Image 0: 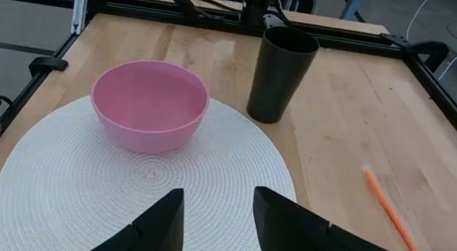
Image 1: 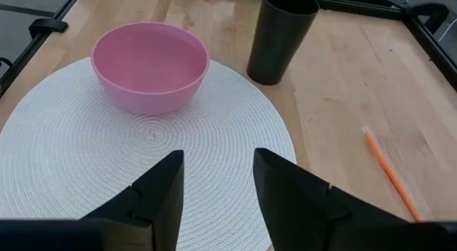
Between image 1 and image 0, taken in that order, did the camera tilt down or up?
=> up
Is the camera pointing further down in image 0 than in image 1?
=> no
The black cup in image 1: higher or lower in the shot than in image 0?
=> higher
